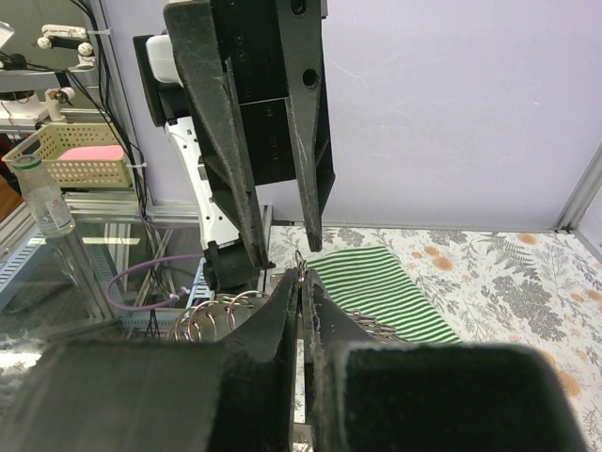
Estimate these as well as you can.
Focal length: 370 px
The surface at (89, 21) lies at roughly 625 mm from the camera.
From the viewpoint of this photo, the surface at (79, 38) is 1603 mm away.
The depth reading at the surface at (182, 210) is 860 mm.
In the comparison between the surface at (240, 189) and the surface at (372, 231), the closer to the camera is the surface at (240, 189).
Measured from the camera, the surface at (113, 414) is 30 mm away.
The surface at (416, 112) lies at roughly 746 mm from the camera.
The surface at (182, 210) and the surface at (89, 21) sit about 400 mm from each other.
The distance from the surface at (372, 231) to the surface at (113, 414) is 818 mm.
